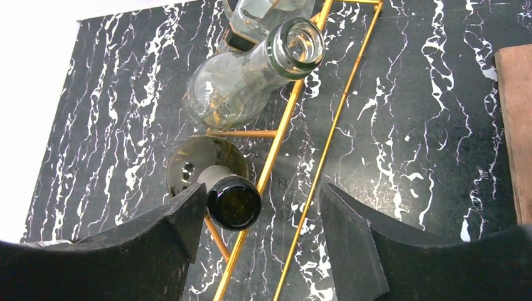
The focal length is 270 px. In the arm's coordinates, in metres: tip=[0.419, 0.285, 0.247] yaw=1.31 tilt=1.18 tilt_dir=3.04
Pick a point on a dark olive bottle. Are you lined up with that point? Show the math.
Dark olive bottle: pixel (206, 153)
Where the gripper would land if lowered straight down: (252, 185)
Offset right in the image: about -0.066 m
Offset up in the image: about 0.039 m
Image right, in the arm's axes = (cos(yaw), sin(yaw)) = (cos(1.31), sin(1.31)) = (0.258, 0.966)
Image up, in the arm's axes = (-sin(yaw), cos(yaw)) = (-0.966, 0.258)
Move = offset right * image right + offset up * image up = -0.066 * (0.258, 0.966) + 0.039 * (-0.966, 0.258) = (-0.055, -0.054) m
Goal = tip + move = (0.419, 0.285) + (-0.055, -0.054) = (0.364, 0.231) m
Length of the move = sqrt((-0.055)^2 + (-0.054)^2) = 0.077 m
Lined up (within 0.02 m)? 0.077 >= 0.02, so no
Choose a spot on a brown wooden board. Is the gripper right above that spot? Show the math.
Brown wooden board: pixel (512, 56)
Where the gripper would land if lowered straight down: (252, 185)
Offset right in the image: about 0.227 m
Offset up in the image: about 0.161 m
Image right, in the arm's axes = (cos(yaw), sin(yaw)) = (cos(1.31), sin(1.31)) = (0.258, 0.966)
Image up, in the arm's axes = (-sin(yaw), cos(yaw)) = (-0.966, 0.258)
Move = offset right * image right + offset up * image up = 0.227 * (0.258, 0.966) + 0.161 * (-0.966, 0.258) = (-0.097, 0.261) m
Goal = tip + move = (0.419, 0.285) + (-0.097, 0.261) = (0.322, 0.546) m
Length of the move = sqrt((-0.097)^2 + 0.261^2) = 0.278 m
Lined up (within 0.02 m)? 0.278 >= 0.02, so no
